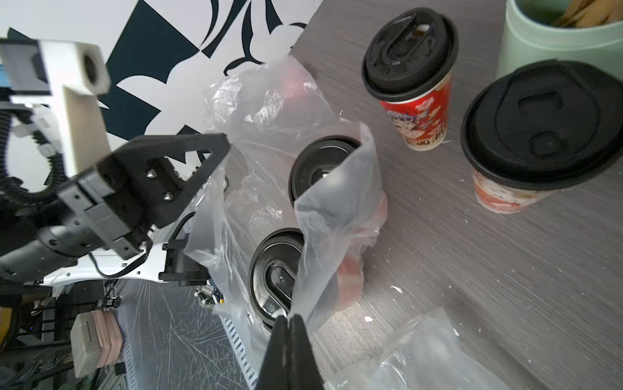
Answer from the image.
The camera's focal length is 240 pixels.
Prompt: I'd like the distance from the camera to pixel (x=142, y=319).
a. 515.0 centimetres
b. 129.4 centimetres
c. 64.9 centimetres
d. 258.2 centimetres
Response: c

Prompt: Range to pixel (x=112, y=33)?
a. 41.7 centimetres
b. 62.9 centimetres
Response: a

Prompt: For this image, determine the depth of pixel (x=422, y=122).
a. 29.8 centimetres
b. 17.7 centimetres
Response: a

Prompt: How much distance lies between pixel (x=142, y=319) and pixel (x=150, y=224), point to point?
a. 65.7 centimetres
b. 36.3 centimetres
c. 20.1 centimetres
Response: a

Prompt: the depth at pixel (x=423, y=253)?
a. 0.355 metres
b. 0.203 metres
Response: a

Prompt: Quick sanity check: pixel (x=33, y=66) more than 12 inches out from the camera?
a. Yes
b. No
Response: b

